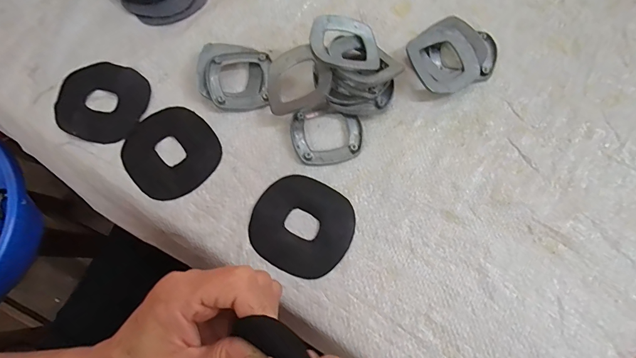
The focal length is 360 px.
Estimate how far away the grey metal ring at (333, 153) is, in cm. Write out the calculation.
Opposite edges: (290, 134), (362, 134)
Real size ≈ 6.4 cm
Apparent size = 362 − 290 = 72 px
Depth = focal length × real size ÷ apparent size = 360 × 6.4 ÷ 72 = 32.0 cm
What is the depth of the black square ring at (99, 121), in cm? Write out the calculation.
Opposite edges: (55, 103), (148, 103)
Real size ≈ 8.5 cm
Apparent size = 148 − 55 = 93 px
Depth = focal length × real size ÷ apparent size = 360 × 8.5 ÷ 93 = 32.9 cm
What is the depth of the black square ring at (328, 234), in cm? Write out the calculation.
Opposite edges: (255, 203), (348, 250)
Real size ≈ 8.4 cm
Apparent size = √((348 − 255)² + (250 − 203)²) = 104 px
Depth = focal length × real size ÷ apparent size = 360 × 8.4 ÷ 104 = 29.1 cm
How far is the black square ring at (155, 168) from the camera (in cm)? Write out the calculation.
Opposite edges: (133, 181), (209, 125)
Real size ≈ 8.2 cm
Apparent size = √((209 − 133)² + (181 − 125)²) = 94 px
Depth = focal length × real size ÷ apparent size = 360 × 8.2 ÷ 94 = 31.4 cm
